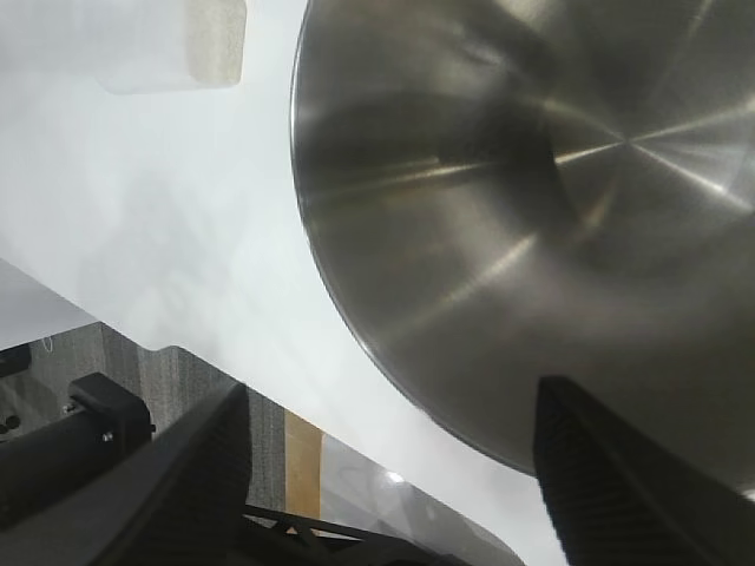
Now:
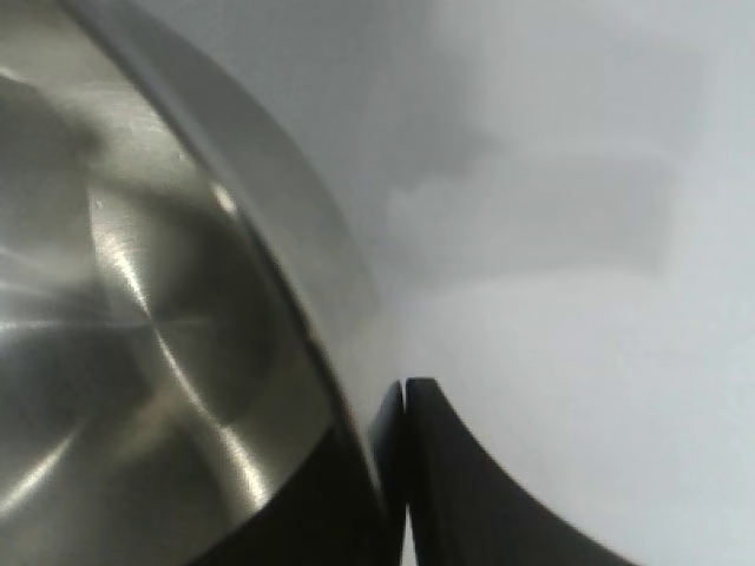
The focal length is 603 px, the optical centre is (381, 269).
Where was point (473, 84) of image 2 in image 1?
out of view
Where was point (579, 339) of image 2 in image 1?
out of view
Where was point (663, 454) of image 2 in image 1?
out of view
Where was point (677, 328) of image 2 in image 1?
out of view
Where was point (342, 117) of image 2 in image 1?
out of view
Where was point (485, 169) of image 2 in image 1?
out of view
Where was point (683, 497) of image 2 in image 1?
out of view
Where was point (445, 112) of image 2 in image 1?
out of view
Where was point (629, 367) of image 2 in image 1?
out of view
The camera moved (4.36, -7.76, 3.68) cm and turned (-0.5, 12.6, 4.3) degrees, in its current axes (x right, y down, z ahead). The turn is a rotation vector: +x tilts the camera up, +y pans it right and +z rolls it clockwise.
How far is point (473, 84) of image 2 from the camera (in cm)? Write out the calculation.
Same point in image 1: out of view, so can't triangulate
Depth by eye: about 20.4 cm
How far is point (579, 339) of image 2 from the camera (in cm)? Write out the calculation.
Same point in image 1: out of view, so can't triangulate
Depth by eye: about 20.8 cm
